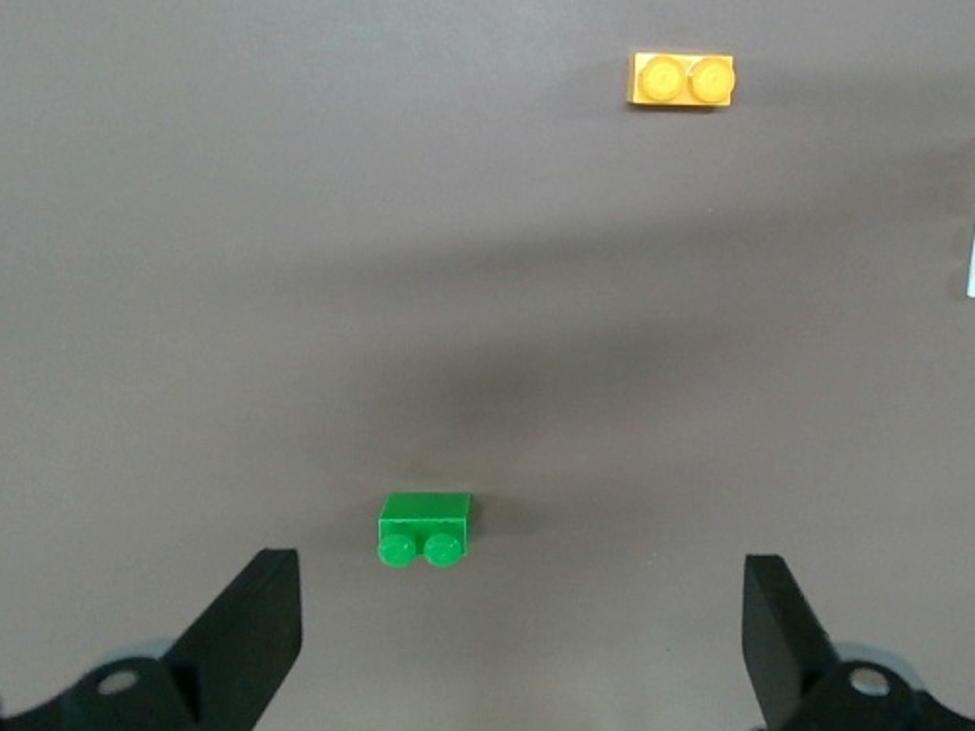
Which is nearer the left edge of the frame, the yellow block located at <672, 80> or the green brick located at <422, 523>?
1: the yellow block 2: the green brick

2

If the box drawn around the green brick located at <422, 523> is expanded until it covers the yellow block located at <672, 80> too, which vertical edge of the box stays where it was, the left or right one?
1: right 2: left

2

